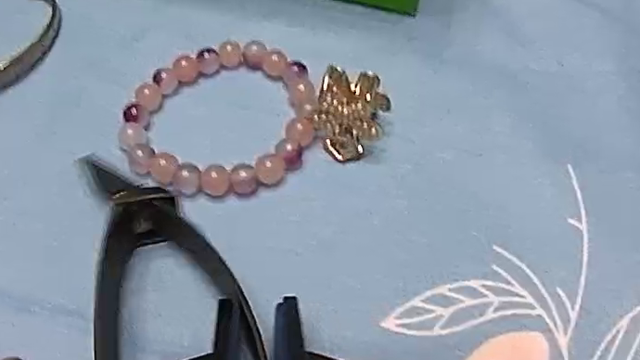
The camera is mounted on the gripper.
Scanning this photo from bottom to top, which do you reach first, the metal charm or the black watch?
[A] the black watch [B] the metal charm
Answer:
A
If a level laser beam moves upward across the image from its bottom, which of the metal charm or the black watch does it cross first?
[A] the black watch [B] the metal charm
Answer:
A
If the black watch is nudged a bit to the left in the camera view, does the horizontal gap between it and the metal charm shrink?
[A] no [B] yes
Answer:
A
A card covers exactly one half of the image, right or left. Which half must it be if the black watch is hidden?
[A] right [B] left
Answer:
B
